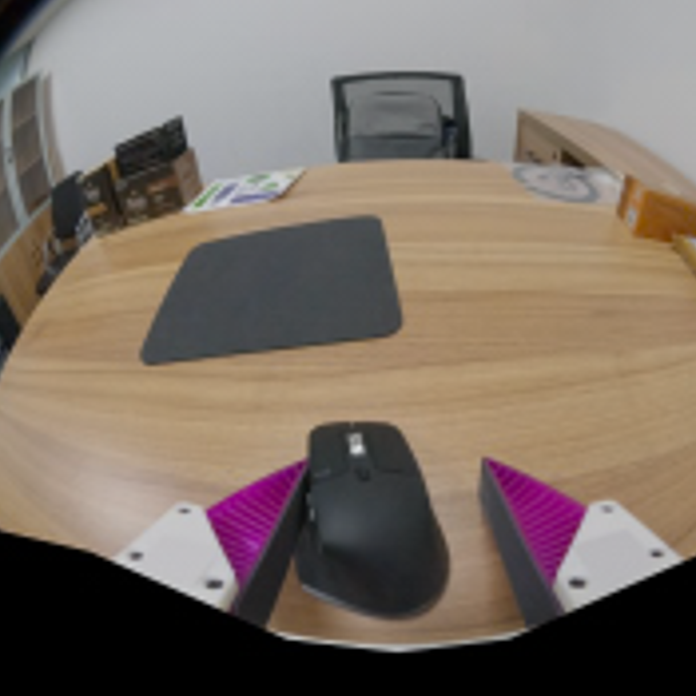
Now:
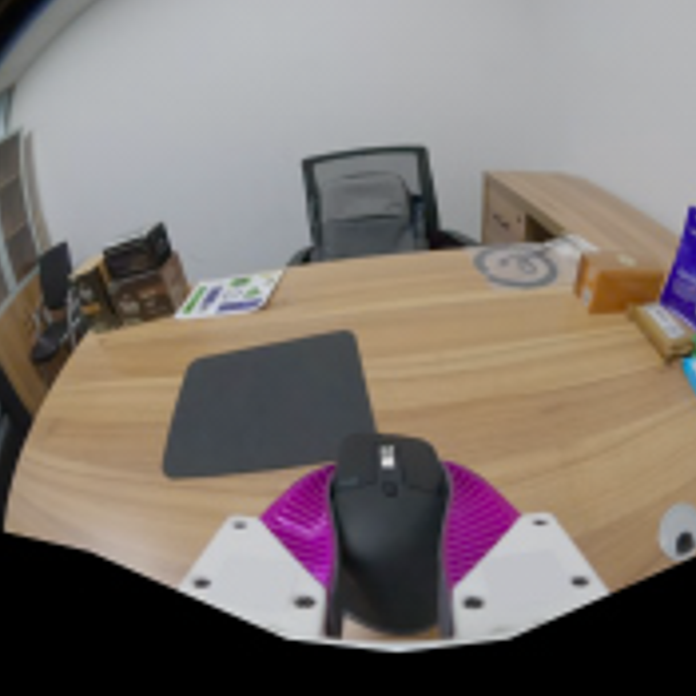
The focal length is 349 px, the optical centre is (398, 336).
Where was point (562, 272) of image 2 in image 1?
[603, 195]
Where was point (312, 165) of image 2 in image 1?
[340, 84]
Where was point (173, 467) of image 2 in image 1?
[153, 351]
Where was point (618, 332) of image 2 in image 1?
[663, 257]
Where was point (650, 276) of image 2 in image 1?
[694, 210]
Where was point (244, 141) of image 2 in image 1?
[271, 67]
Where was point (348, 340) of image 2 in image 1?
[372, 224]
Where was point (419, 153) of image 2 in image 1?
[455, 81]
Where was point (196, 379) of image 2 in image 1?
[196, 262]
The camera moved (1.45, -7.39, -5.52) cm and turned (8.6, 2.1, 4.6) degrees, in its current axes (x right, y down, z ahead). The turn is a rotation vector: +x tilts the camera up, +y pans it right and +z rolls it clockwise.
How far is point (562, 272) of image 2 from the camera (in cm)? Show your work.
In image 1: (603, 195)
Lens distortion: too large to triangulate
Depth by eye ≈ 59.3 cm
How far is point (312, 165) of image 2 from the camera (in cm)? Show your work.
In image 1: (340, 84)
Lens distortion: too large to triangulate
Depth by eye ≈ 102.4 cm
